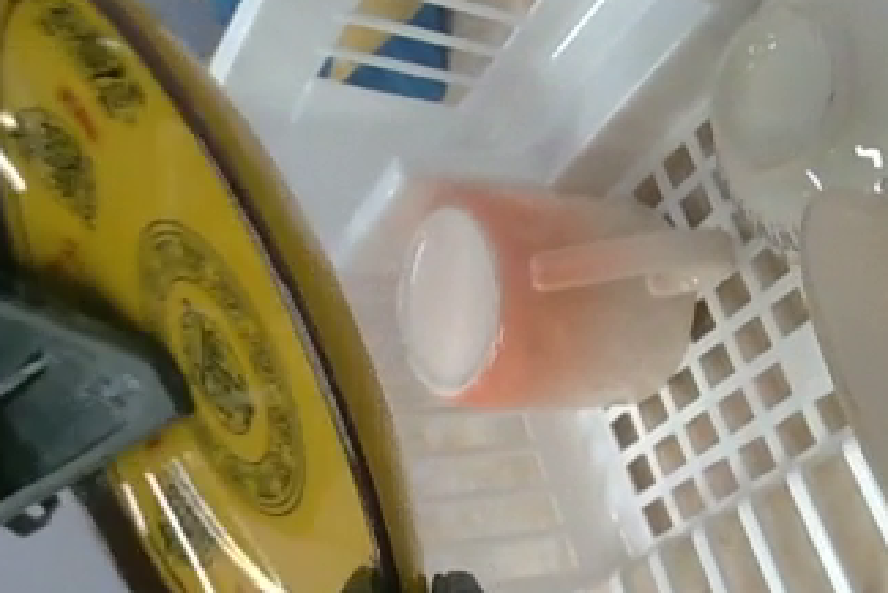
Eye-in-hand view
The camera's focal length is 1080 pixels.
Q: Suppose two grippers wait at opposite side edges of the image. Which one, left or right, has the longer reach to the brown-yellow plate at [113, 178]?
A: right
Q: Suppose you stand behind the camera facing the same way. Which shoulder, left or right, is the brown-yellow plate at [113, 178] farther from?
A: right
